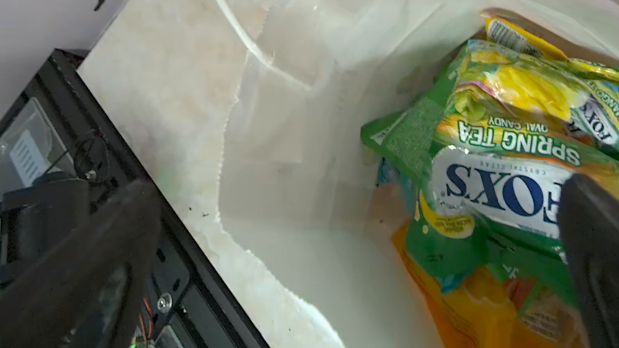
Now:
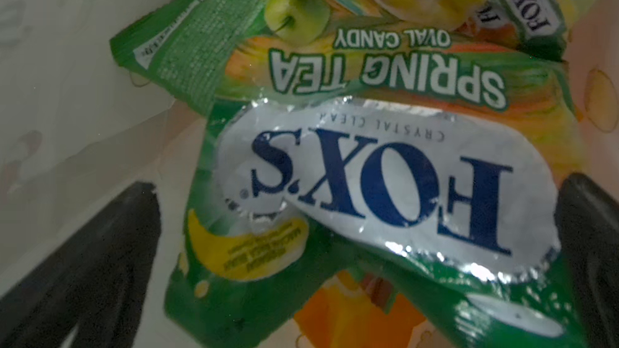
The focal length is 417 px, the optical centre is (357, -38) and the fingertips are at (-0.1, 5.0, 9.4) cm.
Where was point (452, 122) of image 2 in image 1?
[549, 166]
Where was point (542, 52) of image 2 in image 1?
[611, 155]
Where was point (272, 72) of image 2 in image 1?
[459, 130]
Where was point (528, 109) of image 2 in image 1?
[593, 170]
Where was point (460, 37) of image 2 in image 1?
[555, 131]
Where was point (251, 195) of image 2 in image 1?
[446, 195]
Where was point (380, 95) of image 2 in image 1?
[511, 154]
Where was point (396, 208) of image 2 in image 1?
[521, 207]
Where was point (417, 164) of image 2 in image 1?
[531, 185]
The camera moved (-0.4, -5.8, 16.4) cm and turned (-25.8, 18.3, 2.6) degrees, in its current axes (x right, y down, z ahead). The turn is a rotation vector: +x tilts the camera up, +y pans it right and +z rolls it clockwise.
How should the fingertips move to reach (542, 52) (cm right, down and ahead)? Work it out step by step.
In image 1: (611, 155)
Lens distortion: small, but non-square pixels can throw off triangulation
Depth ≈ 14.0 cm
Right of the camera = (x - centre x) × depth / focal length = (542 - 357) × 14.0 / 417 = 6.2 cm
Down from the camera = (y - centre y) × depth / focal length = (52 - (-38)) × 14.0 / 417 = 3.0 cm
Offset = (right, down, depth) - fingertips = (6.2, 3.0, 14.0) - (-0.1, 5.0, 9.4) = (6.3, -2.0, 4.6) cm
Is that point where the fingertips would close? no
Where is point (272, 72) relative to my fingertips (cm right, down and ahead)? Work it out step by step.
In image 1: (459, 130)
Lens distortion: small, but non-square pixels can throw off triangulation
Depth ≈ 12.0 cm
Right of the camera ≈ -2.4 cm
Down from the camera ≈ 3.0 cm
Offset = (right, down, depth) - fingertips = (-2.4, 3.0, 12.0) - (-0.1, 5.0, 9.4) = (-2.3, -2.0, 2.6) cm
Is that point where the fingertips would close? no
